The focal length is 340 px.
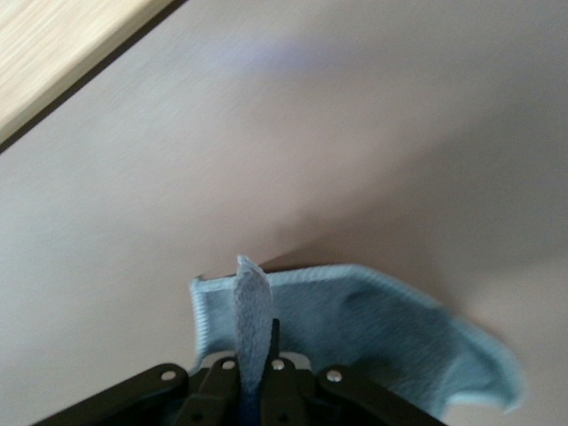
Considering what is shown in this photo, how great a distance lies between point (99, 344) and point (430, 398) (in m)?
0.202

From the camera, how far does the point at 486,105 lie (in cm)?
15.0

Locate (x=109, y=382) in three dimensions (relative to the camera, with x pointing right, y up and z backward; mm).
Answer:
(-121, -115, -233)

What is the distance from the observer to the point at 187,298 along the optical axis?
0.663 ft

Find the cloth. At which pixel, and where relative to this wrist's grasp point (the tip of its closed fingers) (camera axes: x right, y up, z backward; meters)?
(364, 324), offset (0.053, 0.001, -0.019)

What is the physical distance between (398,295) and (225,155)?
0.381 ft

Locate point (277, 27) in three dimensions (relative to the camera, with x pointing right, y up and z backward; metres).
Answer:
(-0.004, 0.079, -0.145)

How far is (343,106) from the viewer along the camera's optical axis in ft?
0.508

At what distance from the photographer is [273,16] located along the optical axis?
0.470ft

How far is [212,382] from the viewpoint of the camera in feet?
0.355

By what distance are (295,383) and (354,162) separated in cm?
10.1

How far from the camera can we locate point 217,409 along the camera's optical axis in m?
0.089

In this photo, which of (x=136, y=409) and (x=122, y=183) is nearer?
(x=136, y=409)

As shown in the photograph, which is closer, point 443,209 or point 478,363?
point 443,209

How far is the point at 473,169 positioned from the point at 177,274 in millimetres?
164

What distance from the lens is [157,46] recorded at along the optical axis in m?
0.151

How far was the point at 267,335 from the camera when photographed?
0.124 m

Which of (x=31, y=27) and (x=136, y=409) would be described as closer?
(x=136, y=409)
